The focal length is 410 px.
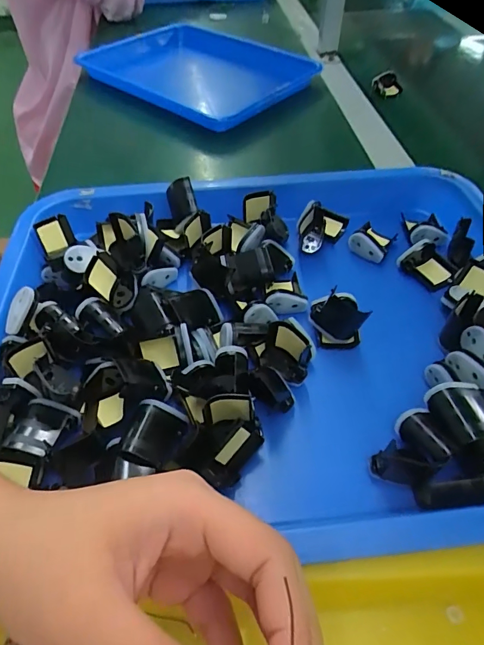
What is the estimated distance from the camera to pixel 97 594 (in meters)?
0.117

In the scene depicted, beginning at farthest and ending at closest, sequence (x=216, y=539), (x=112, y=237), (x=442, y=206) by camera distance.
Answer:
1. (x=442, y=206)
2. (x=112, y=237)
3. (x=216, y=539)

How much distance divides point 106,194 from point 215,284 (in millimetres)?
159

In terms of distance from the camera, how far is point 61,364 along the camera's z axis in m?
0.299

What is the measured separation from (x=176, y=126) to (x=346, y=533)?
56.4 cm

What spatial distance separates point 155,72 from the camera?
0.730 m

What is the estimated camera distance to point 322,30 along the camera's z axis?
29.02 inches

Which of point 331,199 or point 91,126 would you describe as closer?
point 331,199

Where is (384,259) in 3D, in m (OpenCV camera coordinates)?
(0.132, -0.059, 0.384)

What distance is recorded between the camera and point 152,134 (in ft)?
2.015

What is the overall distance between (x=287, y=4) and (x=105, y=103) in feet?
1.603

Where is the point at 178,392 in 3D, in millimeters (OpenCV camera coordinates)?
(-45, 50, 292)

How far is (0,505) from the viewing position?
0.492 ft

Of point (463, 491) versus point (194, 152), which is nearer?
point (463, 491)

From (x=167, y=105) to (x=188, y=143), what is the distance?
58mm

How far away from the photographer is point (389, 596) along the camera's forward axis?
0.210 meters

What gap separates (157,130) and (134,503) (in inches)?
23.28

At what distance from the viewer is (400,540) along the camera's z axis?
207mm

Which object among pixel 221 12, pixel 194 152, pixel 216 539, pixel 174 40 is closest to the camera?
pixel 216 539

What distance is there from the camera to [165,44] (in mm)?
736

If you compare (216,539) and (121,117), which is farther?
(121,117)

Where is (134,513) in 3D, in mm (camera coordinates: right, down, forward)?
(-35, 62, 134)

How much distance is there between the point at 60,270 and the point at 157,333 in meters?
0.111
